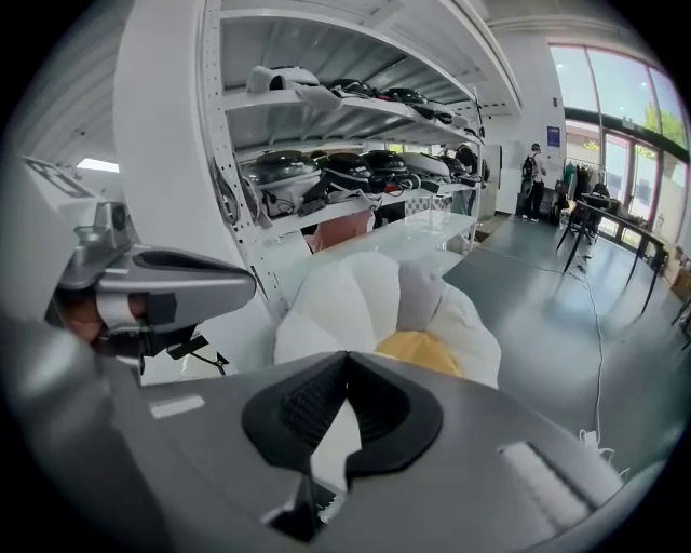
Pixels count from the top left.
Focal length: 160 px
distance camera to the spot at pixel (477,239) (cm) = 230
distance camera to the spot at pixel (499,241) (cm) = 170
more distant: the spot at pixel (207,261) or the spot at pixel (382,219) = spot at pixel (382,219)
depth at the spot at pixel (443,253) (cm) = 171
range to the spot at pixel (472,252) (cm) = 159
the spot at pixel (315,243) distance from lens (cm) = 162
